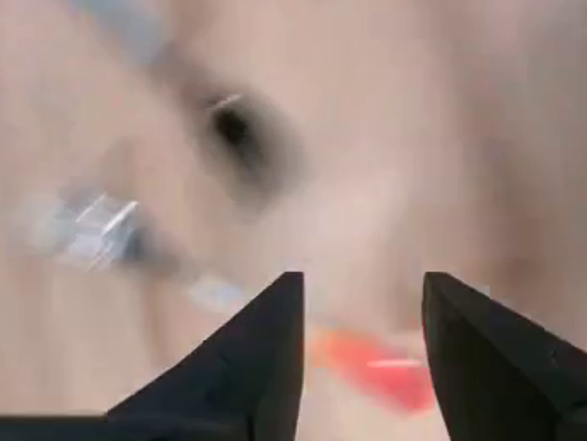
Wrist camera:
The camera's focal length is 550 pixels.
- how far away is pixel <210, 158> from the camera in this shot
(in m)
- approx. 0.252 meters
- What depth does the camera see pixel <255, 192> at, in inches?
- approx. 9.6 inches
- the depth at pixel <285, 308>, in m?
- approx. 0.086 meters
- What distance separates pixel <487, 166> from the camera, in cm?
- approx. 21.0 centimeters
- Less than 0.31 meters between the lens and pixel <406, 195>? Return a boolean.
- true
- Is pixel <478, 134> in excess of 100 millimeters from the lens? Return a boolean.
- true
